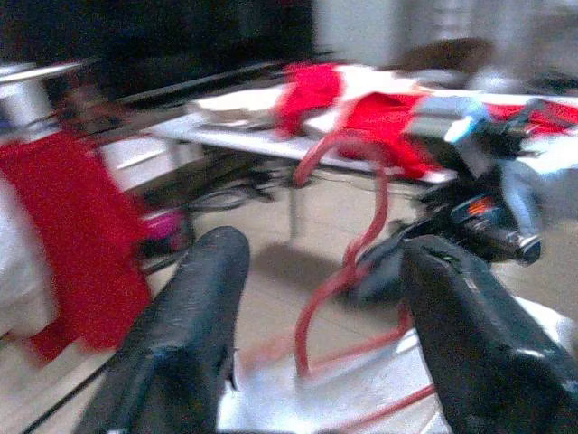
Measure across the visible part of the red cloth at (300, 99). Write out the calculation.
Real size: about 12.3 cm
Endpoints: (279, 99), (333, 99)
Apparent size = 333 - 279 = 54 px
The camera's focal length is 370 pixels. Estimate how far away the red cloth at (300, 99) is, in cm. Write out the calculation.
Depth = focal length * real size / apparent size = 370 * 12.3 / 54 = 84.3 cm
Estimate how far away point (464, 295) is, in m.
0.070
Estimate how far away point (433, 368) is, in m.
0.082
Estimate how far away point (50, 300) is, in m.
0.846
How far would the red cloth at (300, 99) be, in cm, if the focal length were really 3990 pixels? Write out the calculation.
Depth = focal length * real size / apparent size = 3990 * 12.3 / 54 = 908.8 cm
